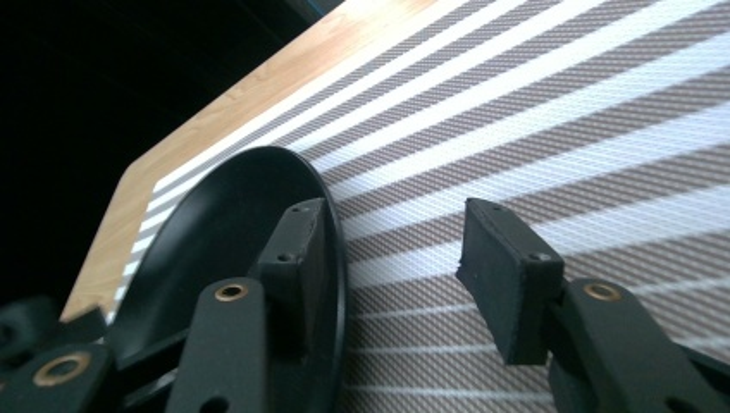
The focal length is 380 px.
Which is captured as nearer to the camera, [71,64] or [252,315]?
[252,315]

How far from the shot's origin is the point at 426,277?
0.136m

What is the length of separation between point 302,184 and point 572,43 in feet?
0.412

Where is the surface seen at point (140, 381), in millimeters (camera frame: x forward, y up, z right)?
(65, -31, -39)

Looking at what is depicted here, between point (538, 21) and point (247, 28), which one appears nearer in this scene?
point (538, 21)

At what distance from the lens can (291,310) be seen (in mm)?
73

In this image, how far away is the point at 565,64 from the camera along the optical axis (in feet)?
0.439

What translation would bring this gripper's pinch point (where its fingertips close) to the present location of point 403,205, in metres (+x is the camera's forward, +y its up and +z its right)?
(0.046, 0.007, 0.008)

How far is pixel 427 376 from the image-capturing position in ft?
0.398

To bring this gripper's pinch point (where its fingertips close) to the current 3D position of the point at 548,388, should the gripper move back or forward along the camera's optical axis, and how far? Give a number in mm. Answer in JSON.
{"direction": "back", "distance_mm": 20}

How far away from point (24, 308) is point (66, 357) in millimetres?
185

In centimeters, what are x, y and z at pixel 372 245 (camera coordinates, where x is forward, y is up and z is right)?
(16.0, -1.7, 0.4)

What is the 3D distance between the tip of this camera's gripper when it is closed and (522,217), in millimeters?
44

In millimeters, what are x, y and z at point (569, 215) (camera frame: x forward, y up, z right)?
(113, -3, 62)

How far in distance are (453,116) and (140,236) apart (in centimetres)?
33.7

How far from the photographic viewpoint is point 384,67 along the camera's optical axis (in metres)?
0.208

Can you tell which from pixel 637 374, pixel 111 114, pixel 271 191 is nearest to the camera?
pixel 637 374

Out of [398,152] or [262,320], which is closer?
[262,320]

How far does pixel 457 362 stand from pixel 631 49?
0.115 meters

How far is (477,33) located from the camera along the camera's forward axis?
17.0 cm

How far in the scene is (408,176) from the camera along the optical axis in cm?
16.3

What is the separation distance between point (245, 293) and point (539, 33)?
14.7cm

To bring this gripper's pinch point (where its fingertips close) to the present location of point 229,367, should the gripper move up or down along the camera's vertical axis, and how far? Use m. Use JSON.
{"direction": "down", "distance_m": 0.017}

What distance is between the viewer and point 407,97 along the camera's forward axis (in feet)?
0.607

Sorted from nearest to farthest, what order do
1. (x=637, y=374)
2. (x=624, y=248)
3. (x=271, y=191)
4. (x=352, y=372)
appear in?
1. (x=637, y=374)
2. (x=624, y=248)
3. (x=352, y=372)
4. (x=271, y=191)

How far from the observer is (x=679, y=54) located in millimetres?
110

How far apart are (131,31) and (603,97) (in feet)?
4.462
